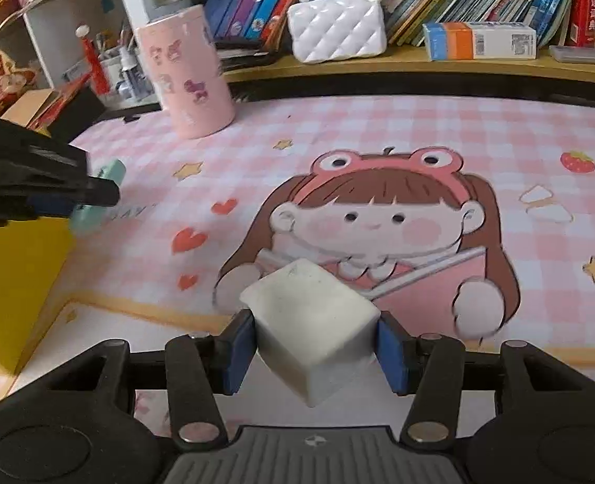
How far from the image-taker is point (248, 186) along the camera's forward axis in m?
0.372

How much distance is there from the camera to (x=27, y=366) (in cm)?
25.4

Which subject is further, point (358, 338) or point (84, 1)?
point (84, 1)

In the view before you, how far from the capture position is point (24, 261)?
0.955ft

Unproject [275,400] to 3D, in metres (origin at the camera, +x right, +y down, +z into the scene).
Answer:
(-0.013, 0.088, 0.205)

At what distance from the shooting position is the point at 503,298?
21.7 cm

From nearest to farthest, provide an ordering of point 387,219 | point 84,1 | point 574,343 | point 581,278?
point 574,343 → point 581,278 → point 387,219 → point 84,1

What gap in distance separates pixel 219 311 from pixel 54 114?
24.45 inches

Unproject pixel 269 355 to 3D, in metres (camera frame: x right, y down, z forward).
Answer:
(-0.010, 0.040, 0.132)

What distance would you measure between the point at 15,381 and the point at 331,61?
51.6cm

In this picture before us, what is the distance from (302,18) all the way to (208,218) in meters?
0.307

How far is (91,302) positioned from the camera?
0.970ft

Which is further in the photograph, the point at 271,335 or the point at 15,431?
the point at 271,335

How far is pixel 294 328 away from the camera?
0.127m

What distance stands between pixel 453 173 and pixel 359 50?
249 mm

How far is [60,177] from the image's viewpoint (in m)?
0.151

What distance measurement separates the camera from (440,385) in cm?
7.1

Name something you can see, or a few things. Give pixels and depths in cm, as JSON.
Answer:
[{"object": "white block", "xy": [312, 324], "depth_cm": 12.8}]
